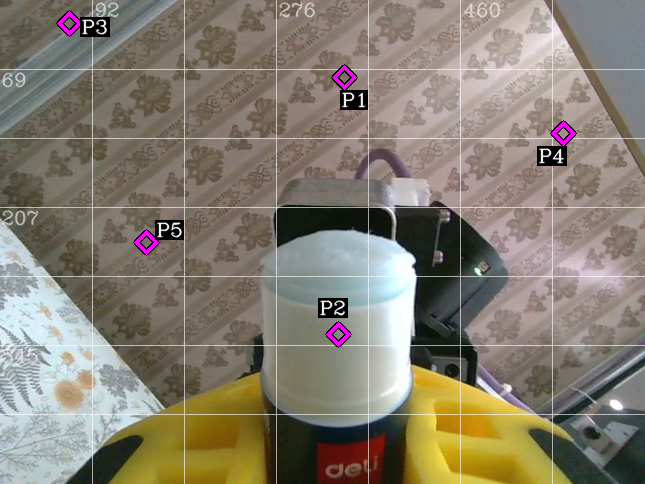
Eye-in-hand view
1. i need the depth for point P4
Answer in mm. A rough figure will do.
710 mm
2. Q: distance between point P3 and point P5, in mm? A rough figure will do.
352 mm
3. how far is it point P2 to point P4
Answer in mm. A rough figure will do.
814 mm
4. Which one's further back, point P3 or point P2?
point P3
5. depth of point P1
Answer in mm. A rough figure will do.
675 mm
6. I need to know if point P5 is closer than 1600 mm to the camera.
yes
